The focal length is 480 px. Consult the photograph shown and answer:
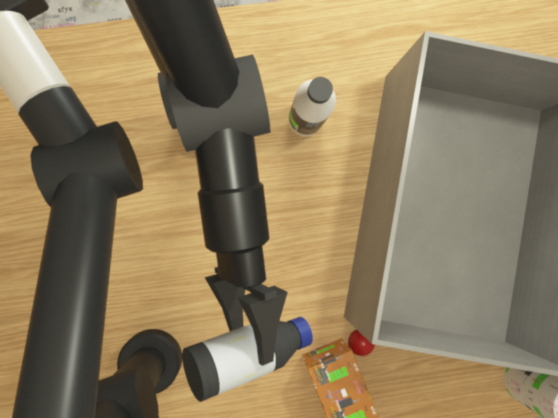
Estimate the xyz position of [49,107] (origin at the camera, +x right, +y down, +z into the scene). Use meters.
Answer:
(-0.194, -0.086, 0.400)

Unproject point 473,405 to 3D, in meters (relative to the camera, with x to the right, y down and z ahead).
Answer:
(0.300, 0.303, 0.730)

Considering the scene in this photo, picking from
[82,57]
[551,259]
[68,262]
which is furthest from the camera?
[82,57]

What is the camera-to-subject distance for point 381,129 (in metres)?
0.707

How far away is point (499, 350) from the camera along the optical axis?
2.115 ft

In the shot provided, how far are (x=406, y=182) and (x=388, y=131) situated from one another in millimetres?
111

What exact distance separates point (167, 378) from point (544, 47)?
772mm

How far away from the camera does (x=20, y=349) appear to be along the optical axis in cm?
69.4

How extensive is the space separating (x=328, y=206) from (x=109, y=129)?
0.398m

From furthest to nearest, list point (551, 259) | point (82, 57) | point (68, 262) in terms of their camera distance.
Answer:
1. point (82, 57)
2. point (551, 259)
3. point (68, 262)

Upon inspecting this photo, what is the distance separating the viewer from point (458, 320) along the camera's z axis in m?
0.731

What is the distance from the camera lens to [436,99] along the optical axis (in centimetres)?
74.4

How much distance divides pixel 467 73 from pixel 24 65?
0.549 m

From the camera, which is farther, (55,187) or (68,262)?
(55,187)

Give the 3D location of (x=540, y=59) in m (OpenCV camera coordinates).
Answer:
(0.320, -0.183, 0.582)

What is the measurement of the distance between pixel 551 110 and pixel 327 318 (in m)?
0.467

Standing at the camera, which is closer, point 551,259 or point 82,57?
point 551,259

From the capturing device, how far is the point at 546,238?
679 millimetres

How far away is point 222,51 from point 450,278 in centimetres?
54.4

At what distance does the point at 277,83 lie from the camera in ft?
2.407

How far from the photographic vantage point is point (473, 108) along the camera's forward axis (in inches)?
29.42

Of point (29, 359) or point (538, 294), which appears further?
point (538, 294)

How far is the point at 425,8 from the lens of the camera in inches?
29.64
